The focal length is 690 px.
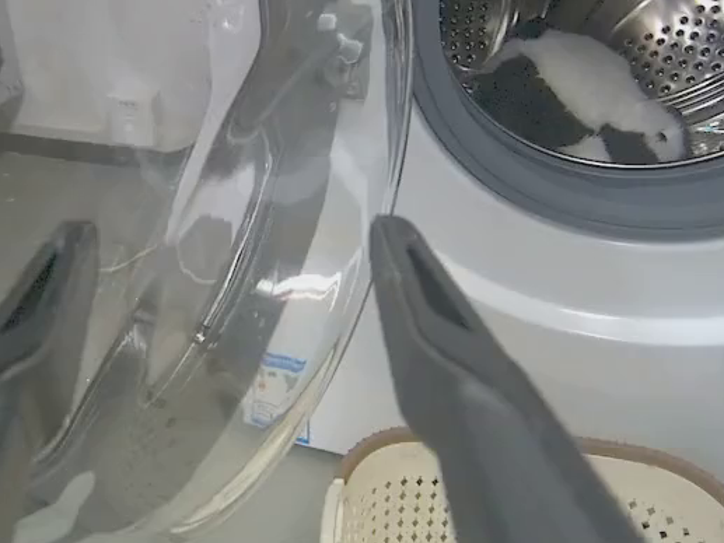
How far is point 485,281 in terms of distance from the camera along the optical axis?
573 millimetres

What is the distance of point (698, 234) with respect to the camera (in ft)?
1.72

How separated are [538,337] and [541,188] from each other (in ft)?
0.40

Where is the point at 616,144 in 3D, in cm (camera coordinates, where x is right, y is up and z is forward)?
(23.5, 12.0, 68.0)

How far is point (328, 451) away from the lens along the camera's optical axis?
743 mm

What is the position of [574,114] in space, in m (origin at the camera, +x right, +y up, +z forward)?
(0.198, 0.150, 0.678)

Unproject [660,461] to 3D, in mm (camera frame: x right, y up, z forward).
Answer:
(223, -143, 582)

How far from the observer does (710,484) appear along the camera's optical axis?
0.57m

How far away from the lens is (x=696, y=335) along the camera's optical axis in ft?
1.82

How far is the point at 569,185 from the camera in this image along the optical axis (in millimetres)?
540

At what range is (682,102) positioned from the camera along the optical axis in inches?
29.27

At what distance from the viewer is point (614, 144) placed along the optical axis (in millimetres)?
680

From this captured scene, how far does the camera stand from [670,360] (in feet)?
1.86

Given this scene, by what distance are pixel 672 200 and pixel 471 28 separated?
0.36 meters
